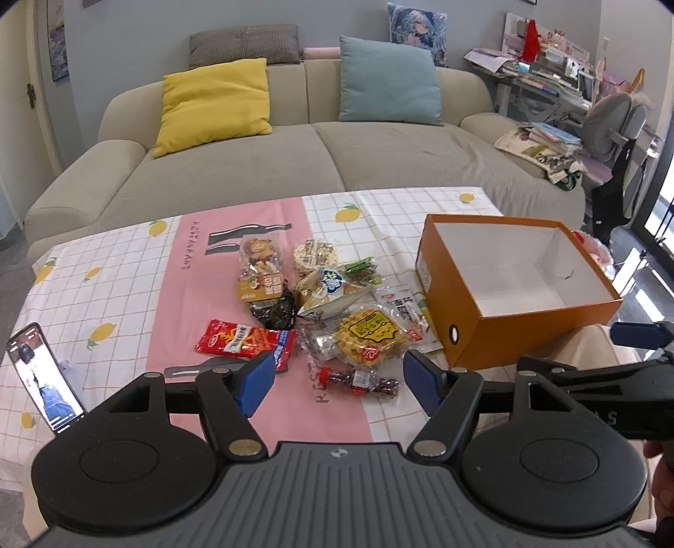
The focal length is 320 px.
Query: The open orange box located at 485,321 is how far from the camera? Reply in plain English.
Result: It's roughly 31.4 cm from the lens.
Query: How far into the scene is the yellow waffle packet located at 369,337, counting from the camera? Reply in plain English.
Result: Roughly 37.3 cm from the viewpoint.
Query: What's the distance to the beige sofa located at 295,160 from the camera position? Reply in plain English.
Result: Close to 85.5 cm.
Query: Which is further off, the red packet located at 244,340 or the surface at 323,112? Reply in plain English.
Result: Looks like the surface at 323,112.
